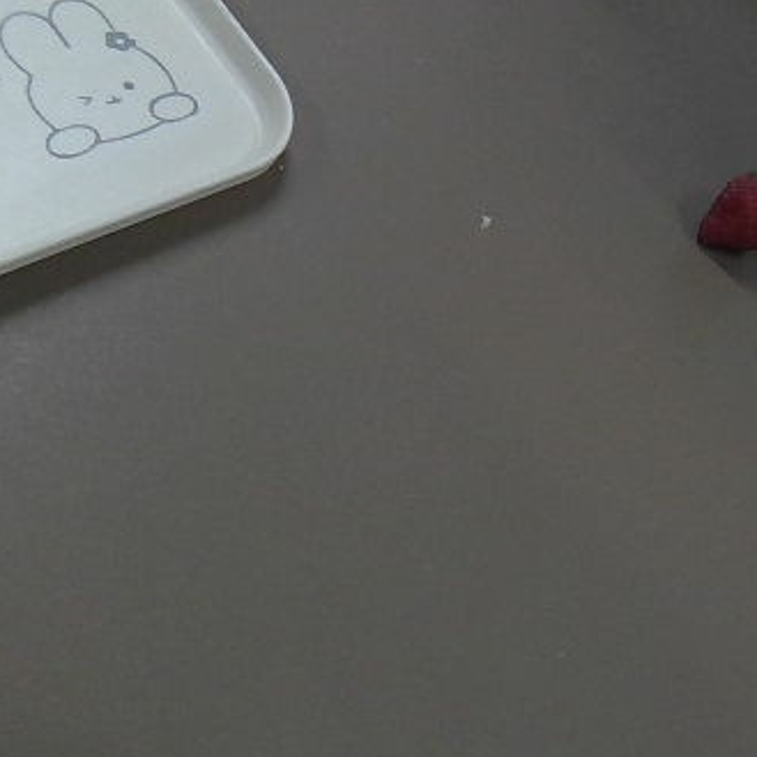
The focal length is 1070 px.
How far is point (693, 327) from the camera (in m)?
0.43
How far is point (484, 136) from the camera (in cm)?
43.8
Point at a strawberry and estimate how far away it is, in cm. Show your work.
Pixel: (746, 219)
Edge pixels: (743, 176), (743, 249)
Size in the image = 249 - 176 = 73 px
Actual size ≈ 3.0 cm
Depth = focal length * actual size / size in the image = 1070 * 3.0 / 73 = 44.0 cm
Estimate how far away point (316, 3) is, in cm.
43.7
